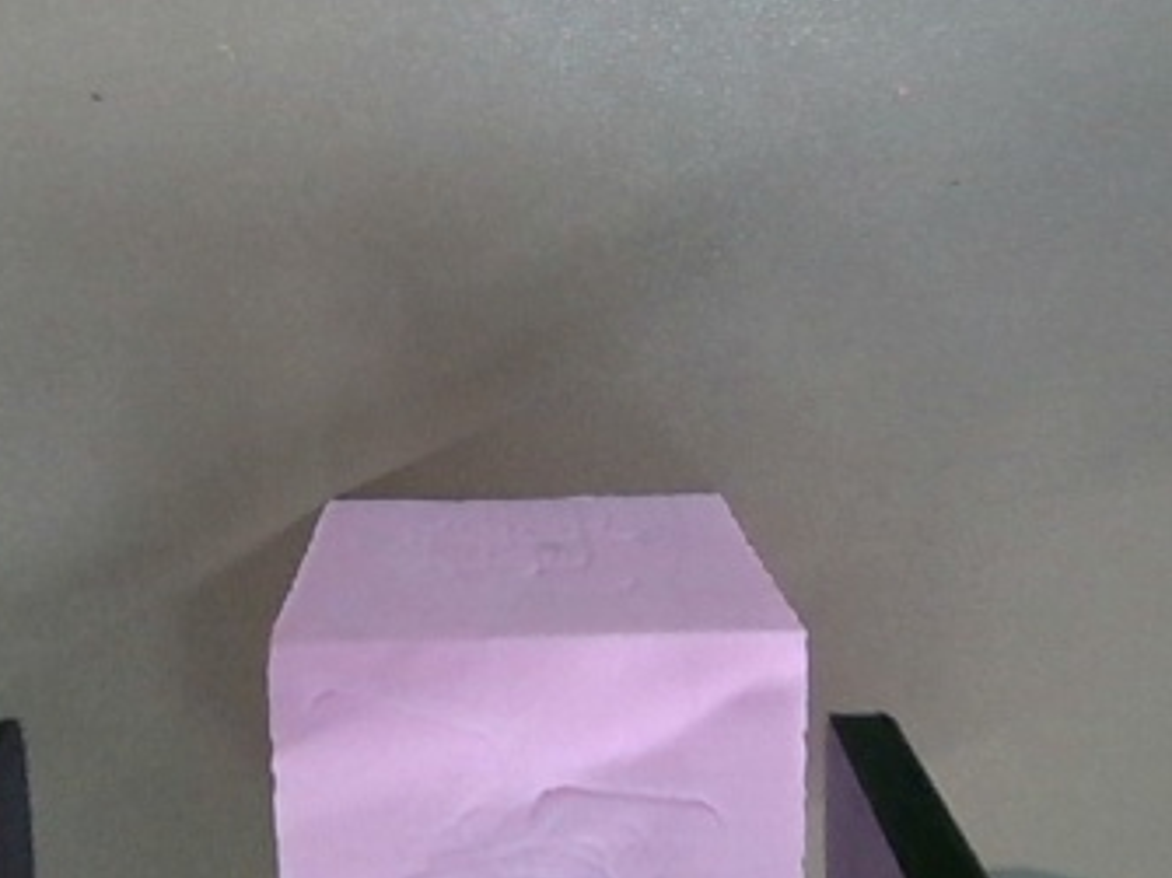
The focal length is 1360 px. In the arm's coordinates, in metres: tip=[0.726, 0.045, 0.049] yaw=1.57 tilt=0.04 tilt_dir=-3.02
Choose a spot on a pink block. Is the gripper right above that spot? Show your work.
Pink block: pixel (540, 785)
Where the gripper would land: (426, 739)
Gap right in the image ≈ 0.013 m
Gap up in the image ≈ -0.003 m
Image right, in the arm's axes = (cos(yaw), sin(yaw)) = (cos(1.57), sin(1.57)) = (0.001, 1.000)
Image up, in the arm's axes = (-sin(yaw), cos(yaw)) = (-1.000, 0.001)
Move = gap right * image right + gap up * image up = 0.013 * (0.001, 1.000) + (-0.003) * (-1.000, 0.001) = (0.003, 0.013) m
Target = tip + move = (0.726, 0.045) + (0.003, 0.013) = (0.729, 0.058) m
Length of the move = sqrt(0.003^2 + 0.013^2) = 0.013 m
Lined up (within 0.02 m)? 0.013 < 0.02, so yes
